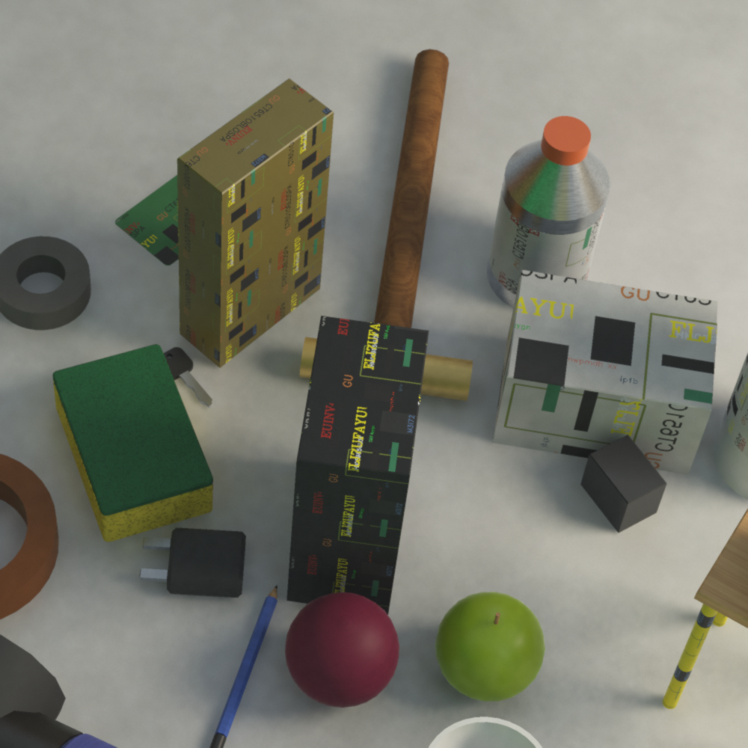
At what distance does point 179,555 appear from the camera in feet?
4.088

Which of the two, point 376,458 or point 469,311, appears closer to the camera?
point 376,458

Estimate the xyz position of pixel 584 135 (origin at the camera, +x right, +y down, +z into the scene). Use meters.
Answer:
(0.132, -0.149, 1.291)

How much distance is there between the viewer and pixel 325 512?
1162mm

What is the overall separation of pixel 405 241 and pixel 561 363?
0.168 m

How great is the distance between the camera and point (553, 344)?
1283mm

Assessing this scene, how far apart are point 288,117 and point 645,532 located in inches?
13.55

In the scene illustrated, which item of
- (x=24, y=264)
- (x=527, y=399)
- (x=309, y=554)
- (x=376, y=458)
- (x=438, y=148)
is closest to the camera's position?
(x=376, y=458)

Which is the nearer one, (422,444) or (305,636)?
(305,636)

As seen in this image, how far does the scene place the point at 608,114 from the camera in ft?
4.916

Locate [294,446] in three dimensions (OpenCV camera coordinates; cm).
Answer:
(-5.1, 4.7, 131.7)

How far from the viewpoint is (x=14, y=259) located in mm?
1363

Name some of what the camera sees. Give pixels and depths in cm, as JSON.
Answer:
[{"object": "box", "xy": [355, 459], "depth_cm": 112.3}, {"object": "bottle", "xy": [548, 209], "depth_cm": 130.5}]

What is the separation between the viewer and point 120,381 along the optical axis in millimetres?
1290

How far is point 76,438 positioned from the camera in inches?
49.75

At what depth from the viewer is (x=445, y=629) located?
119.8 centimetres

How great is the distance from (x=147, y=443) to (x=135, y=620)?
4.30 inches

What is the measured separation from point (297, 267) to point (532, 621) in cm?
29.4
